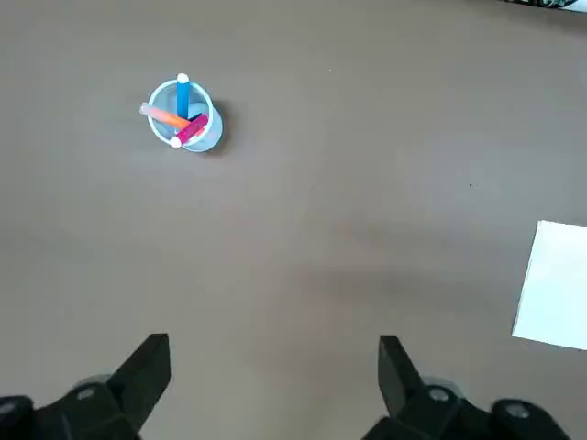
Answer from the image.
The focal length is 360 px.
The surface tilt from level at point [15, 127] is 0 deg.
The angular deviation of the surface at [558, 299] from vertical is 90 deg.
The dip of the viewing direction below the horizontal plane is 84 deg.
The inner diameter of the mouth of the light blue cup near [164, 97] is 0.084 meters.
